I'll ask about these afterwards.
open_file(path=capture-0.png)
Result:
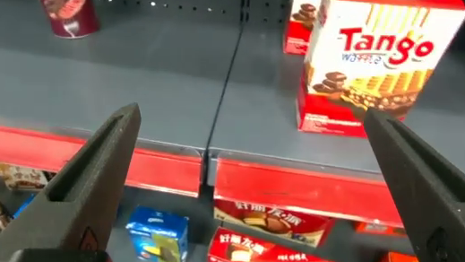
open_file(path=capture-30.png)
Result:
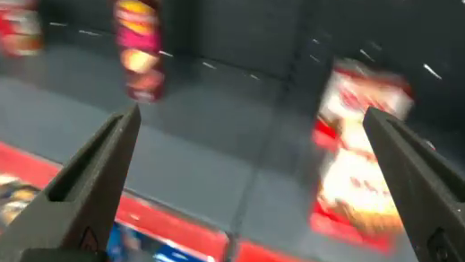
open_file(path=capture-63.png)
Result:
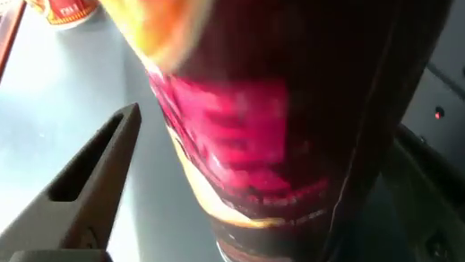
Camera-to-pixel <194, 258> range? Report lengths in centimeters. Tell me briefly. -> The depth is 16.7 centimeters.
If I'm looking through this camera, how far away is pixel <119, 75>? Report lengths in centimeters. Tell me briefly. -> Pixel <119, 75> sits about 27.0 centimeters away.
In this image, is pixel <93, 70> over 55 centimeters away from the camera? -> no
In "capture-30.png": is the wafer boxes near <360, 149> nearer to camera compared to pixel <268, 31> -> yes
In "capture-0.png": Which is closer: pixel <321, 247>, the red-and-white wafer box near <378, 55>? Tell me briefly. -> The closer one is the red-and-white wafer box near <378, 55>.
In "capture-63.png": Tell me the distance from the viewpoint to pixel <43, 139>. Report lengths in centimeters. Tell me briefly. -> 23.3 centimeters from the camera.
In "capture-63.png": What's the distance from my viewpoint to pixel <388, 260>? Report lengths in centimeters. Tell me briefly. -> It's 15.2 centimeters away.
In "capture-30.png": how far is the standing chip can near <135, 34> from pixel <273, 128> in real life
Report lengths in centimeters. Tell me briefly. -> Roughly 27.1 centimeters.
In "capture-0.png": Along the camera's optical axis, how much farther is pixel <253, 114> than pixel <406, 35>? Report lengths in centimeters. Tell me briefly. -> 9.6 centimeters more distance.
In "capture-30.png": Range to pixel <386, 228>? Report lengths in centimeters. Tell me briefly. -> It's roughly 33.0 centimeters from the lens.
